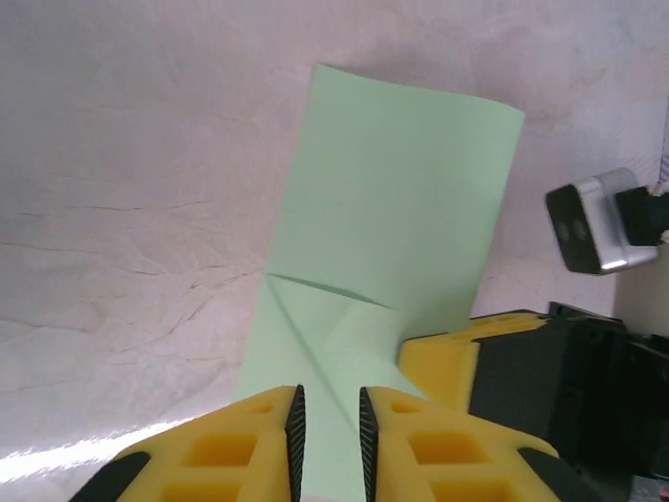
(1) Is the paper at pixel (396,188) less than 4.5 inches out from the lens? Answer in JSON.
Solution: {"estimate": false}
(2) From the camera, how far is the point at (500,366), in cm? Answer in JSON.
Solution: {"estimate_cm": 16.1}
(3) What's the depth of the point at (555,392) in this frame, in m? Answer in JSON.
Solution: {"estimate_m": 0.159}
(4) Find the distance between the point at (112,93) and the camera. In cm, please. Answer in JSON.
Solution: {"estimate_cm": 13.8}
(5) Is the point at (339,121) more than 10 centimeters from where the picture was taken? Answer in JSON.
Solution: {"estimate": true}
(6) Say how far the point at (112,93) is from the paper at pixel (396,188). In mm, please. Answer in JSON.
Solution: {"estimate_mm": 135}
